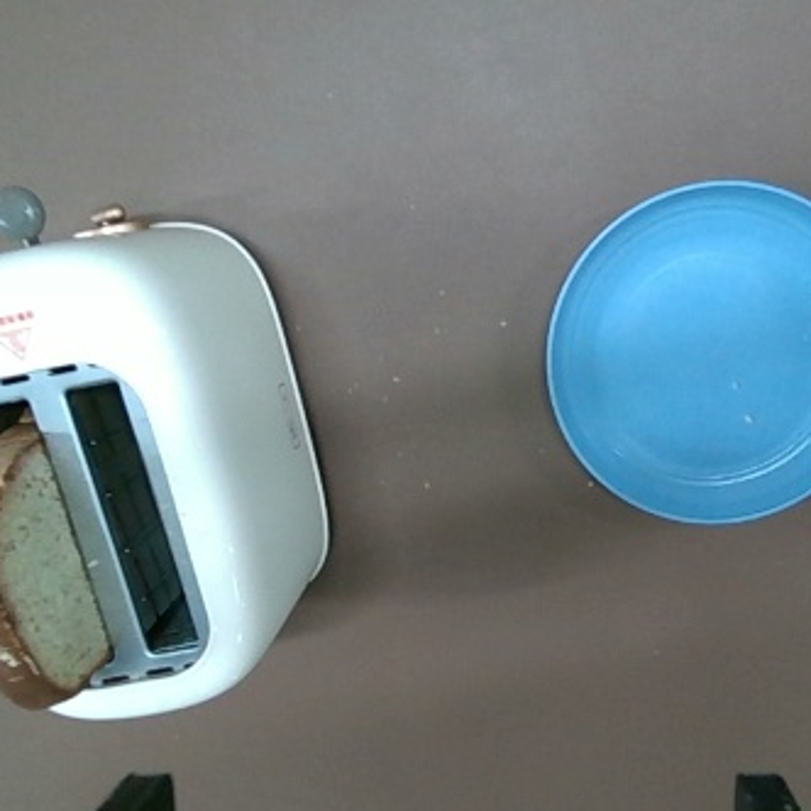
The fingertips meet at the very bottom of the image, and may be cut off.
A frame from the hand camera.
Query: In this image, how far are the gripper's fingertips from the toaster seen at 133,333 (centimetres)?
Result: 30.2 centimetres
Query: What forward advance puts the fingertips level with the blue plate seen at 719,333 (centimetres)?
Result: 39.7 centimetres
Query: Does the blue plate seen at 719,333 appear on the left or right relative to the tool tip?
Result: right
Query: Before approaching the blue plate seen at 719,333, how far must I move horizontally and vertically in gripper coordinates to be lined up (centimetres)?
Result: 12.7 centimetres right, then 8.7 centimetres up
